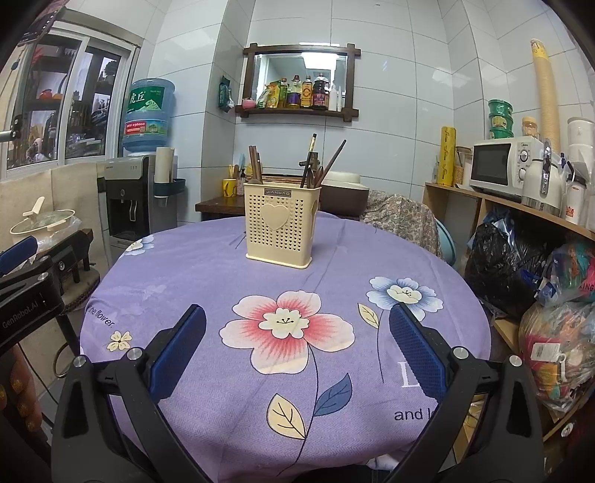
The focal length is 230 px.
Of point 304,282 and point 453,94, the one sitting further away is point 453,94.
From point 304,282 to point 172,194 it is 882 millimetres.
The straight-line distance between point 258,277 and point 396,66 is 1577 millimetres.
